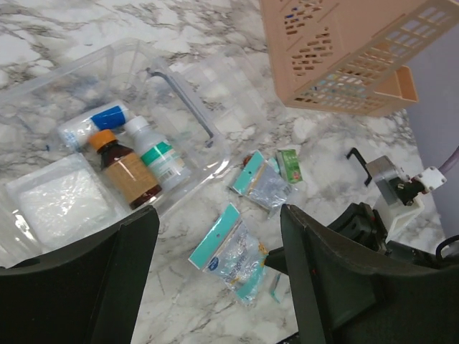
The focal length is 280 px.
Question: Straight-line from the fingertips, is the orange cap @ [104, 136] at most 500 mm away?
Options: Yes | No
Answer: Yes

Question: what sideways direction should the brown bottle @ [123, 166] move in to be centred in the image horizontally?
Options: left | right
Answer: right

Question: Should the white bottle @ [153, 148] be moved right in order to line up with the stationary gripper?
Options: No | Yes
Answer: Yes

